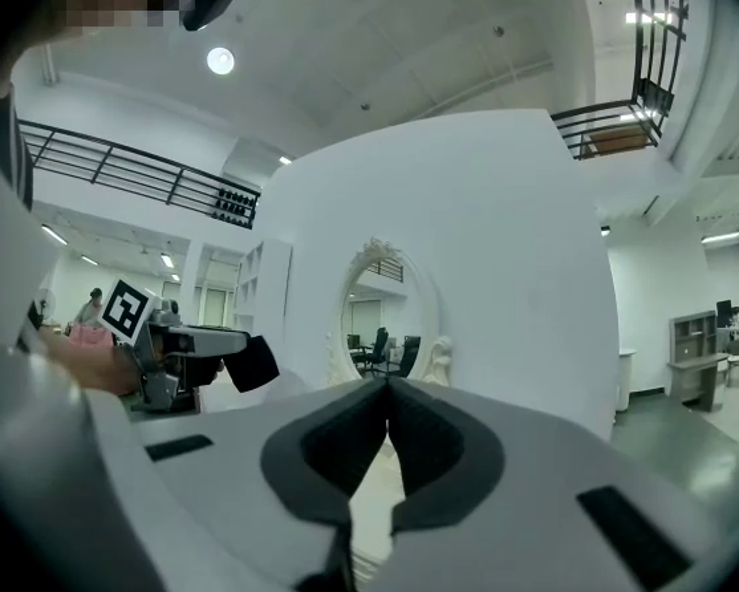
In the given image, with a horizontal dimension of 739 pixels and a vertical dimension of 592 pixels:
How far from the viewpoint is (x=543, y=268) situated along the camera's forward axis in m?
0.467

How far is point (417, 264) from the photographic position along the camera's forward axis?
0.728m

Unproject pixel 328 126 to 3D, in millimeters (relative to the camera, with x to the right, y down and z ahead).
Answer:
(-1164, -4346, 4173)

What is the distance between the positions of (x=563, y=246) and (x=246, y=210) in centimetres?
494.3

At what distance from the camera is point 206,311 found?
15.223 feet

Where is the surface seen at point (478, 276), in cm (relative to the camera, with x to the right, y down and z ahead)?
(36.3, -6.1, 60.9)

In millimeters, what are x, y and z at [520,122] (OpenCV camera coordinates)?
(596, -692, 501)

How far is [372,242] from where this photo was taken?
854 mm

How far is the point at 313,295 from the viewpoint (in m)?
1.310

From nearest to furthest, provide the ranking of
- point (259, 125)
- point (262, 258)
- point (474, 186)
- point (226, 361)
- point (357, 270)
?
1. point (226, 361)
2. point (474, 186)
3. point (357, 270)
4. point (262, 258)
5. point (259, 125)

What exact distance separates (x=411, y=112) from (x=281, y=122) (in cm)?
314.6

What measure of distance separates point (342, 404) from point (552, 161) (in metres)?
0.881

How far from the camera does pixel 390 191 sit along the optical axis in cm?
94.5

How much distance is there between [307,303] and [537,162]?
144.2 cm

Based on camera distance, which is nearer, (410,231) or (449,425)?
(449,425)

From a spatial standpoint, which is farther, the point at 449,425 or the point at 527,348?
the point at 527,348

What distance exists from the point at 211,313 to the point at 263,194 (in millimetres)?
3592

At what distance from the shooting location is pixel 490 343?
0.560 meters

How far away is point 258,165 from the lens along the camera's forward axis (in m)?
4.387

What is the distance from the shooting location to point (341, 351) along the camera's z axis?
0.956 meters

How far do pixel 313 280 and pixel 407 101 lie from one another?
4.826 m

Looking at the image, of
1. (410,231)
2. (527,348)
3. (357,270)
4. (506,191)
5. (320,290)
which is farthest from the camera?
(320,290)
